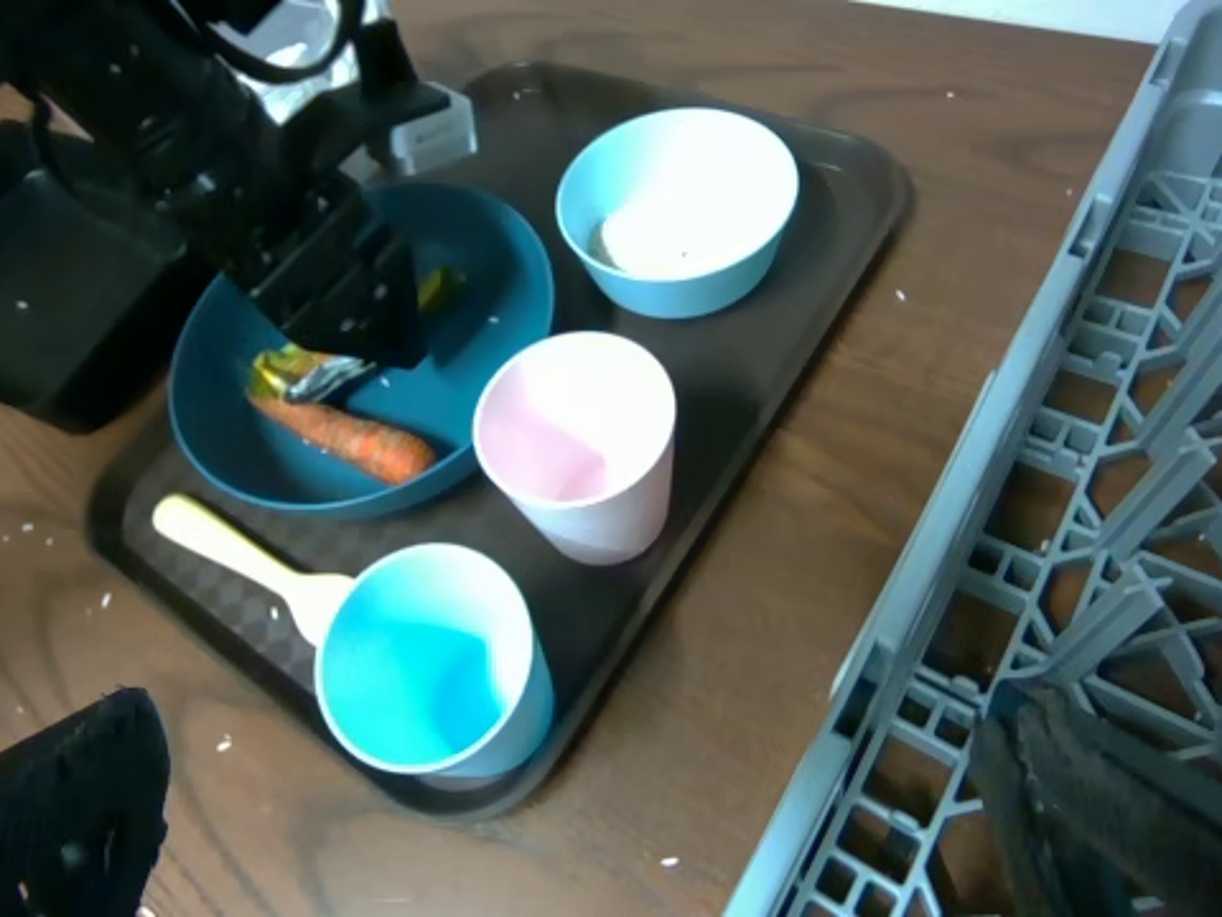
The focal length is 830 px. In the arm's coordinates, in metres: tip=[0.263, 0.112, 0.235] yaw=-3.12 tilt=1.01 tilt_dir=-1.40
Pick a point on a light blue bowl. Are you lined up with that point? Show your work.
Light blue bowl: at (701, 161)
Going straight down, the gripper lands at: (708, 909)
Error right in the image ≈ 0.031 m
Error up in the image ≈ 0.350 m
Image right, in the arm's axes = (cos(yaw), sin(yaw)) = (cos(-3.12), sin(-3.12)) = (-1.000, -0.022)
Image up, in the arm's axes = (-sin(yaw), cos(yaw)) = (0.022, -1.000)
Move = error right × image right + error up × image up = 0.031 × (-1.000, -0.022) + 0.350 × (0.022, -1.000) = (-0.023, -0.351) m
Target = tip + move = (0.263, 0.112) + (-0.023, -0.351) = (0.240, -0.239) m
Length of the move = √((-0.023)² + (-0.351)²) = 0.352 m
Lined up (within 0.02 m)? 0.352 ≥ 0.02, so no
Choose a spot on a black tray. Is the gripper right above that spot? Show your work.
Black tray: at (734, 355)
Going straight down, the gripper lands at: (708, 909)
Error right in the image ≈ 0.035 m
Error up in the image ≈ 0.242 m
Image right, in the arm's axes = (cos(yaw), sin(yaw)) = (cos(-3.12), sin(-3.12)) = (-1.000, -0.022)
Image up, in the arm's axes = (-sin(yaw), cos(yaw)) = (0.022, -1.000)
Move = error right × image right + error up × image up = 0.035 × (-1.000, -0.022) + 0.242 × (0.022, -1.000) = (-0.030, -0.243) m
Target = tip + move = (0.263, 0.112) + (-0.030, -0.243) = (0.233, -0.131) m
Length of the move = √((-0.030)² + (-0.243)²) = 0.245 m
Lined up (within 0.02 m)? 0.245 ≥ 0.02, so no
